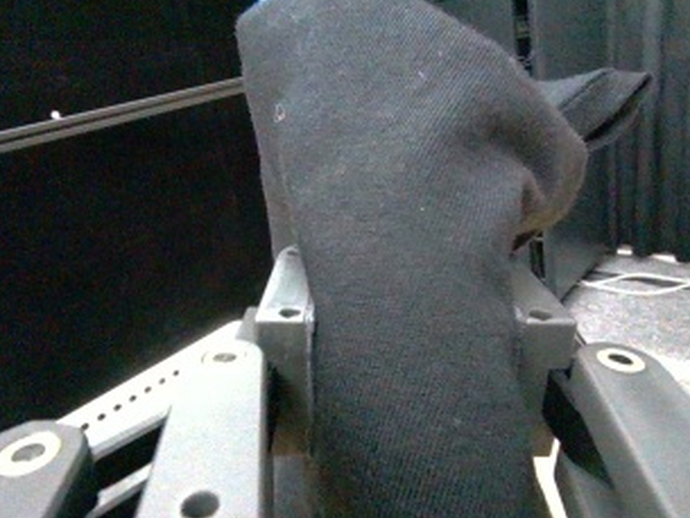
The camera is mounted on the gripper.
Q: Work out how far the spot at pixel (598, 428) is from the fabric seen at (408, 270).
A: Roughly 3.3 centimetres.
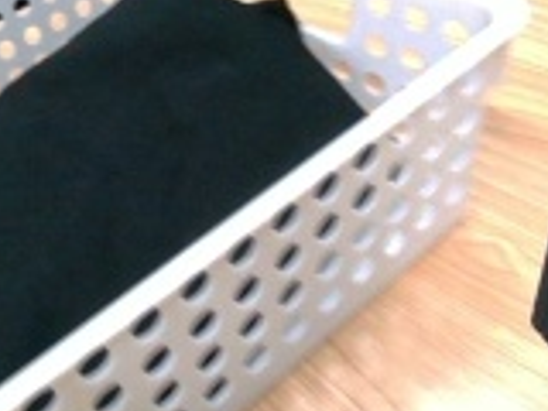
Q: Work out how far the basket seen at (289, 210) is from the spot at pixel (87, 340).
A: Roughly 6.5 centimetres.
